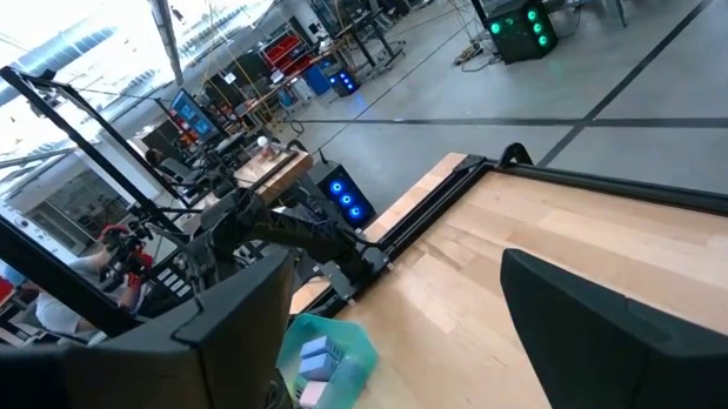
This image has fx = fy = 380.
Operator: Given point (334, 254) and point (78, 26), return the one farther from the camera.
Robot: point (78, 26)
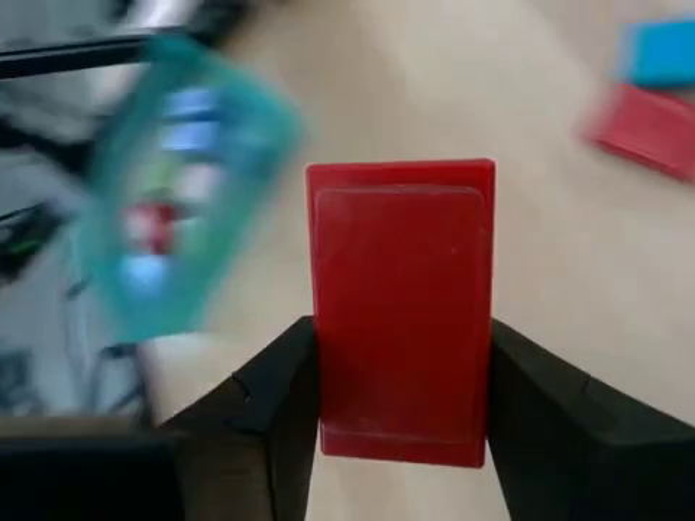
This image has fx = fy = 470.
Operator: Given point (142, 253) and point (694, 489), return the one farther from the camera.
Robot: point (142, 253)
